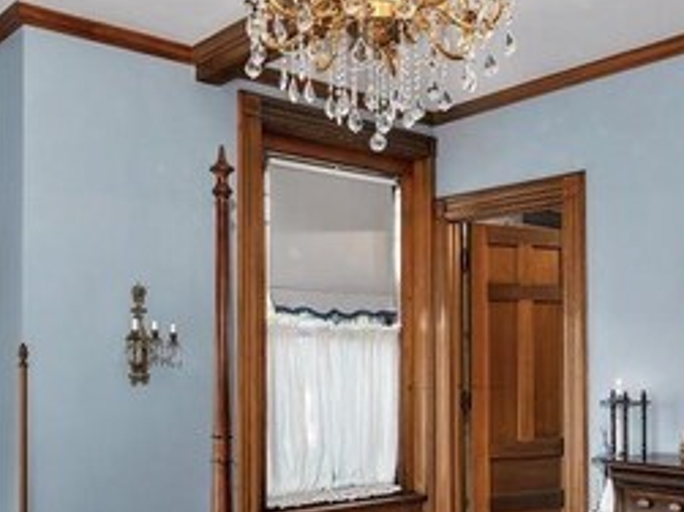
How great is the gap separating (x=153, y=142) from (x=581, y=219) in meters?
2.01

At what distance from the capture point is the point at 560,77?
4.44 meters

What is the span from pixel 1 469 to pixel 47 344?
0.56 m

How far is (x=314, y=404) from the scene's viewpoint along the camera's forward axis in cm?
442

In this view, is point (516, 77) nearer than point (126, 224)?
No

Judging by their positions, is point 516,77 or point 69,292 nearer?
point 69,292

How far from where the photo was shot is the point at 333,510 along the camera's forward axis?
4287 mm

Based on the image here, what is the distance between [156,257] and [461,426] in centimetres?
193

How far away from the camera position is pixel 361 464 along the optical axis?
459 cm

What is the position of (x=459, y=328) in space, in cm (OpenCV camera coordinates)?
(63, 40, 482)

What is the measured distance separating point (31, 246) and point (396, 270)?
2.06 metres

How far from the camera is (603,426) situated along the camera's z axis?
410 cm

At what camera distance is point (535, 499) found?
4.94m

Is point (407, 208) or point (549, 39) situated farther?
point (407, 208)

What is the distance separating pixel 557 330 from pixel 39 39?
315cm

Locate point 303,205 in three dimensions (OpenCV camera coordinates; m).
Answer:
(-0.19, -0.24, 4.56)

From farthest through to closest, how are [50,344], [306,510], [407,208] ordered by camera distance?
[407,208] > [306,510] > [50,344]

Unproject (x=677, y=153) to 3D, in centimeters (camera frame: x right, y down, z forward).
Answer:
(145, -43, 400)

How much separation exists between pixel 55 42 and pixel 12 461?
65.6 inches

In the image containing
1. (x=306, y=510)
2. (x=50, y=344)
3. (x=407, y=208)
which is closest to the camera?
(x=50, y=344)

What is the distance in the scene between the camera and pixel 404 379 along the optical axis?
4.80 m

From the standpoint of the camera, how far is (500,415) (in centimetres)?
488

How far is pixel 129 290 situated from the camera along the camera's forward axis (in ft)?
12.3
